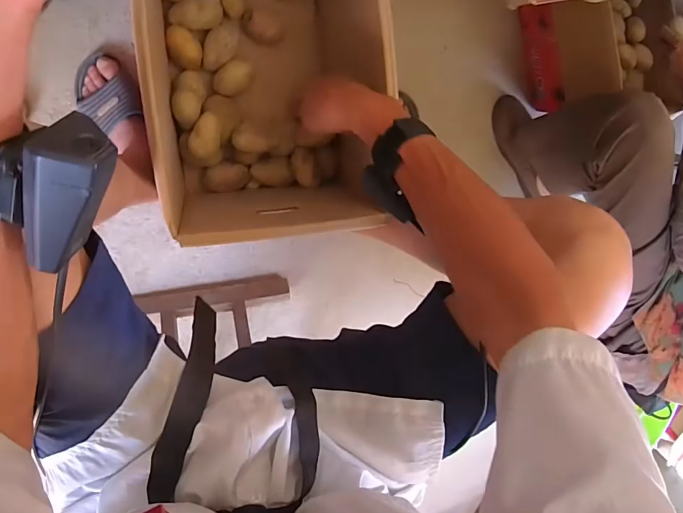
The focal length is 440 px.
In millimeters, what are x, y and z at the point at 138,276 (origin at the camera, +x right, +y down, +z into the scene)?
(-347, 38, 703)

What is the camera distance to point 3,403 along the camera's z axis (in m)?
0.189

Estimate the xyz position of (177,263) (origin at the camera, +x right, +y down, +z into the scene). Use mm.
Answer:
(-280, 14, 720)

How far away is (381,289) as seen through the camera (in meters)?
0.841

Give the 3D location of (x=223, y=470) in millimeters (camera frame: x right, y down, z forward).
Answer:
(-89, 177, 323)

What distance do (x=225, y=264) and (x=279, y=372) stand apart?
1.247 feet

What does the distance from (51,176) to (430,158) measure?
0.983ft

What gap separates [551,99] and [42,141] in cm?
85.2

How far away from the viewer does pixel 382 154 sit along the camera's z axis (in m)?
0.403

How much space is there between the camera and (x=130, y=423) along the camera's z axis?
32.2 centimetres

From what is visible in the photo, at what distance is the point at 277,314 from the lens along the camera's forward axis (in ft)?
2.594

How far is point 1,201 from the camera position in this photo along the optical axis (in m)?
0.136

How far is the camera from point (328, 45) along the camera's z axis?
0.633m

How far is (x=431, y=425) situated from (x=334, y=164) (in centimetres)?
43.4

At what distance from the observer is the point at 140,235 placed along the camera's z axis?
0.675 meters

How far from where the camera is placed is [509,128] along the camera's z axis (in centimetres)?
79.6
